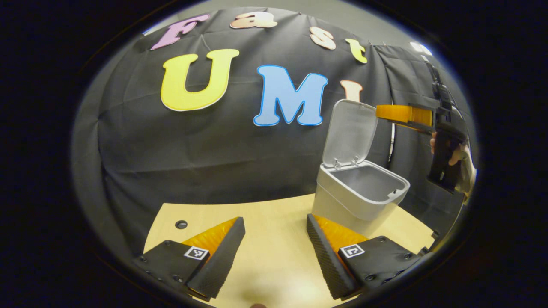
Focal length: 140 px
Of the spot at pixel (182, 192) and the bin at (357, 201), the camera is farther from the spot at pixel (182, 192).
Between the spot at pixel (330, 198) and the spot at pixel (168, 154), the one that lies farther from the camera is the spot at pixel (168, 154).
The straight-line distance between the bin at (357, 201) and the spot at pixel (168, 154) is 69.0 cm.
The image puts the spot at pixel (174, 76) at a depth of 36.1 cm.
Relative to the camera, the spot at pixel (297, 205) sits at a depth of 60.3 cm.
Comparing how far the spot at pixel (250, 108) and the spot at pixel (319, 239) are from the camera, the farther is the spot at pixel (250, 108).
